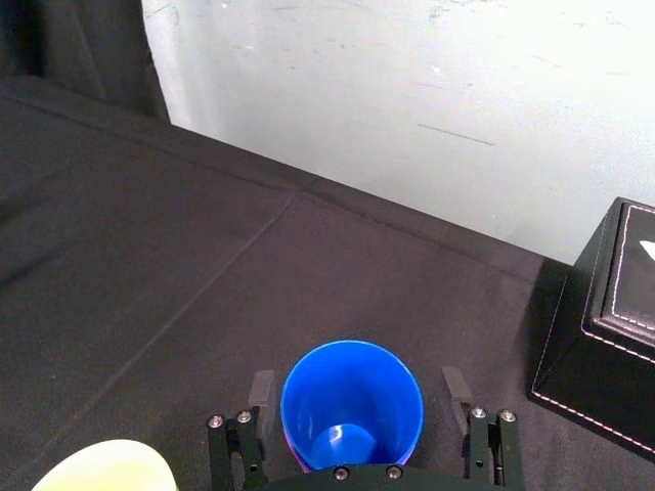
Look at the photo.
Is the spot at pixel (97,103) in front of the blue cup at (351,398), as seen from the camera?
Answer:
nope
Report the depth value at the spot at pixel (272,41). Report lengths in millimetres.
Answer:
697
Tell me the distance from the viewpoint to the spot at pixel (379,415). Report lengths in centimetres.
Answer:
23.5
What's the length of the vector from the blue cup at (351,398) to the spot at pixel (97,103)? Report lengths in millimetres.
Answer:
586
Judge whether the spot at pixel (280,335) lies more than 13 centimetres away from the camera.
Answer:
yep
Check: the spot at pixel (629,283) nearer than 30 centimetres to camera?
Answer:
yep
